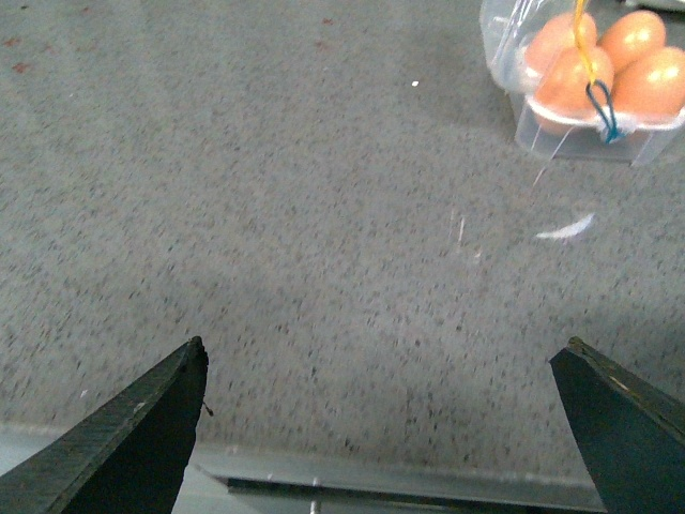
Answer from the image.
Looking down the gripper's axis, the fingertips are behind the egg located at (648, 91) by 0.183 m.
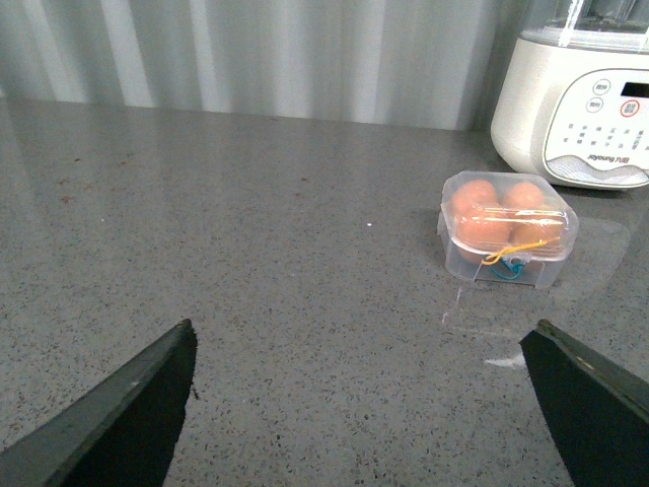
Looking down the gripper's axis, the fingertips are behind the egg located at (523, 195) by 0.257 m.
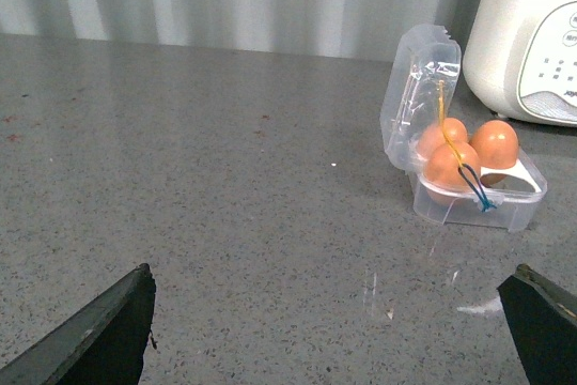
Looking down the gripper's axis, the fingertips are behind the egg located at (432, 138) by 0.236 m.
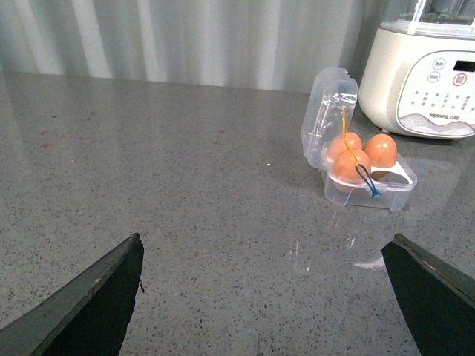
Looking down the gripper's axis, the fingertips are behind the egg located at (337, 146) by 0.241 m.
